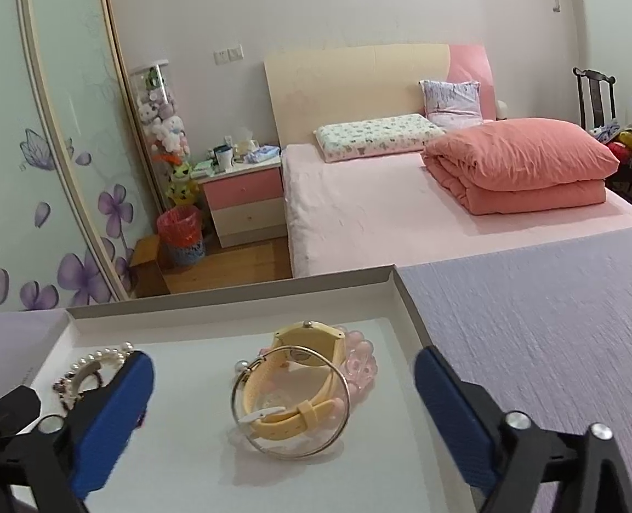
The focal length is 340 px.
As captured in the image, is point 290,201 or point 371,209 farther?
point 290,201

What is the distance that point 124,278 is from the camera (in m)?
1.51

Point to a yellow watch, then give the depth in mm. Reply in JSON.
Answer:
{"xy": [286, 409], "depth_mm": 171}

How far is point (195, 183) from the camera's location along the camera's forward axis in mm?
1868

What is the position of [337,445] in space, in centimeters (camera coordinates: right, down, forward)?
(1.5, 11.2, 17.9)

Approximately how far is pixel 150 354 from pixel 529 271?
36.5cm

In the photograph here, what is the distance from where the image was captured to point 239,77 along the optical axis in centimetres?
180.6

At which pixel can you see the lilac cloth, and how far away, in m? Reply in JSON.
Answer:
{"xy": [560, 341], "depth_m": 0.211}

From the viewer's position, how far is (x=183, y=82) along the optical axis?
5.805 feet

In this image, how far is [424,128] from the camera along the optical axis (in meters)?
1.64

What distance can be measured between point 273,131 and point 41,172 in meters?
1.38

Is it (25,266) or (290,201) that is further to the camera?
(290,201)

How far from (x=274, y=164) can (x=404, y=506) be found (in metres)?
1.75

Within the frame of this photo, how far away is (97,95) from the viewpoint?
1.39 metres

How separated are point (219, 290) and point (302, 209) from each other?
968 mm

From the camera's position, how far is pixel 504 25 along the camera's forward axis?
1.71 meters

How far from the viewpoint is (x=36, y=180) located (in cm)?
95.4

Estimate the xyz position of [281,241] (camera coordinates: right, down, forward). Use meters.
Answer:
(-0.197, -0.083, 1.932)

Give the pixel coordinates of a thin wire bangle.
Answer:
(343,415)

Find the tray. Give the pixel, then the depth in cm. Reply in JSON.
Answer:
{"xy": [400, 295], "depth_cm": 26.0}

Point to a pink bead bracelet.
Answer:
(360, 368)

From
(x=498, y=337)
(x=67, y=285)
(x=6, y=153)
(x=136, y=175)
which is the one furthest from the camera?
(x=136, y=175)
